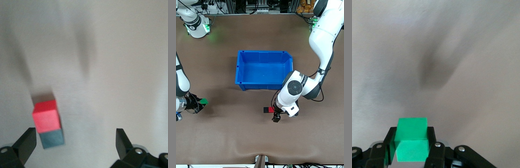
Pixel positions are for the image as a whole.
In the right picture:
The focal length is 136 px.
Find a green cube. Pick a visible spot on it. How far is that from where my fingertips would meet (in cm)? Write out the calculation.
Where the fingertips would meet: at (411, 133), depth: about 16.4 cm
Green cube: at (411, 143), depth: about 13.6 cm
Ahead = object depth - fingertip depth = 13.6 - 16.4 = -2.8 cm
Right of the fingertips: about 0.1 cm
Down from the fingertips: about 0.0 cm
Total distance = sqrt(ahead^2 + right^2 + down^2) = sqrt((-2.8)^2 + 0.1^2 + 0.0^2) = 2.8 cm
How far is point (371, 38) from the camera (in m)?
0.19
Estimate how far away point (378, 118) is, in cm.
25.7
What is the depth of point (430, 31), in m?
0.19
